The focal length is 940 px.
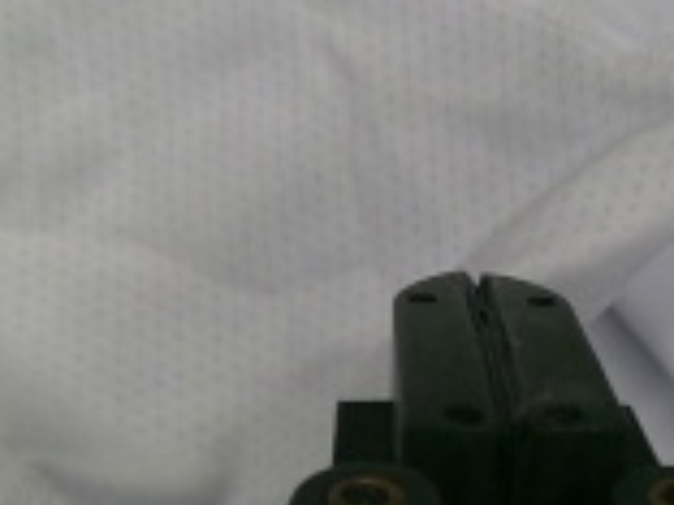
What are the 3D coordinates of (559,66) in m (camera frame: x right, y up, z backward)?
(0.033, 0.027, -0.140)

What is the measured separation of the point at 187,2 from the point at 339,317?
0.062 metres

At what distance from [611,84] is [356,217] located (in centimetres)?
4.2

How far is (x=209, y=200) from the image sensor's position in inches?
5.47

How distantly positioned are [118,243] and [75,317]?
14 millimetres

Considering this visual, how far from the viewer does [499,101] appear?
14.1cm

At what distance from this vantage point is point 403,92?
0.477 ft

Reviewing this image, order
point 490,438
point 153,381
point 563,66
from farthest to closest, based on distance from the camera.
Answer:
point 563,66
point 153,381
point 490,438

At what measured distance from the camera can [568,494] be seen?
7.7cm

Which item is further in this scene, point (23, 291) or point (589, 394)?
point (23, 291)

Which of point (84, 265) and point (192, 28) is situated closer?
point (84, 265)

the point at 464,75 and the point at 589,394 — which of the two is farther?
the point at 464,75

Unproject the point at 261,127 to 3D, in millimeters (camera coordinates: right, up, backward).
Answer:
(-11, 19, -146)

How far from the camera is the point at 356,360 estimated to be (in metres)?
0.126

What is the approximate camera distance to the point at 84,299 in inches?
4.94

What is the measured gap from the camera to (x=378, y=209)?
0.453ft

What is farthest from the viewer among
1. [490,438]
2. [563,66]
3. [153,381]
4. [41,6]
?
[41,6]

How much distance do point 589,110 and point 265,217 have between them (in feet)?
0.163

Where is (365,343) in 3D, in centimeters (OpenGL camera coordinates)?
(0.4, -1.2, -12.7)

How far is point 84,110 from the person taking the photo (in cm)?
14.8

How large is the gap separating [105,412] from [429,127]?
0.063 metres

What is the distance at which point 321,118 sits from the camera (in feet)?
0.478
